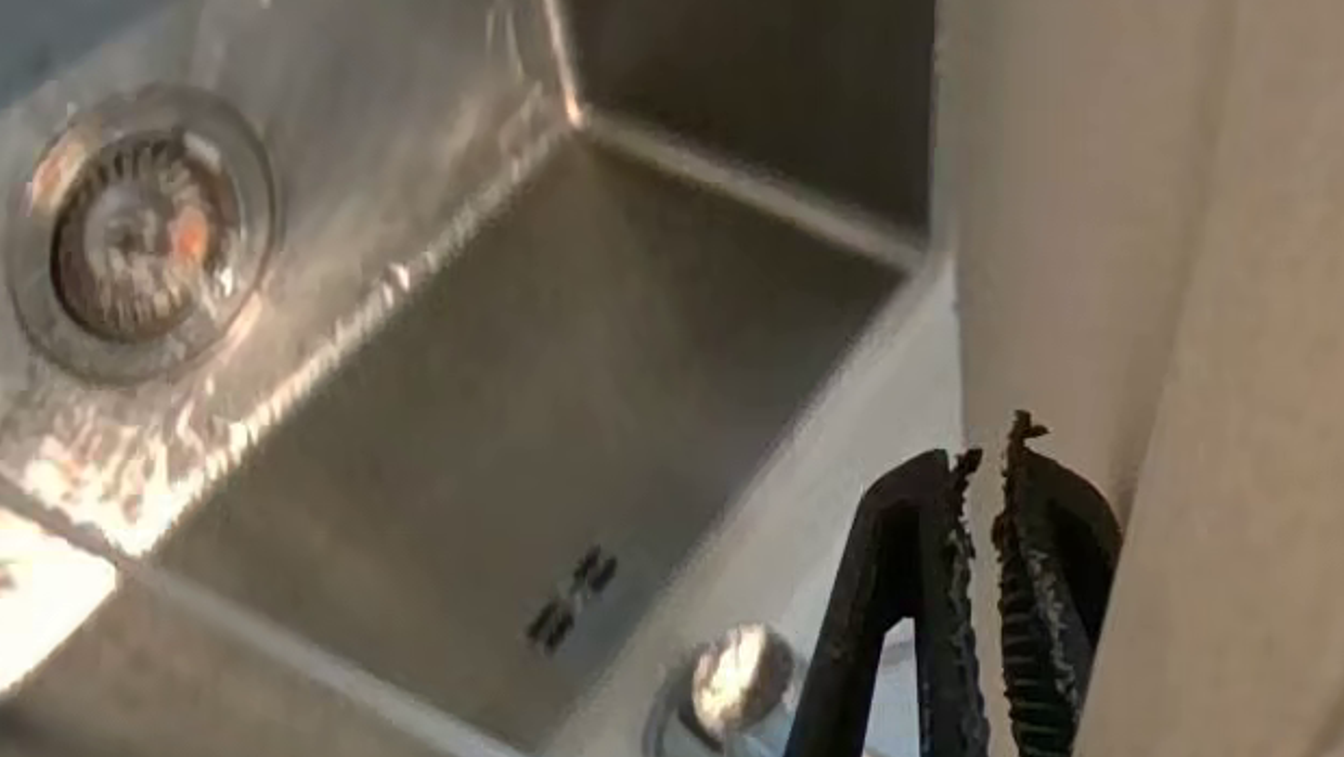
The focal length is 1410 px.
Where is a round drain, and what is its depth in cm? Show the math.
Location: (146, 196)
Edge pixels: (52, 358), (229, 109)
Apparent size = sqrt((229 - 52)^2 + (358 - 109)^2) = 305 px
True size: about 10.6 cm
Depth = focal length * true size / apparent size = 1410 * 10.6 / 305 = 49.0 cm
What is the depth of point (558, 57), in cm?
62.6
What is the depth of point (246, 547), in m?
0.537
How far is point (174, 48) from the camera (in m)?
0.462
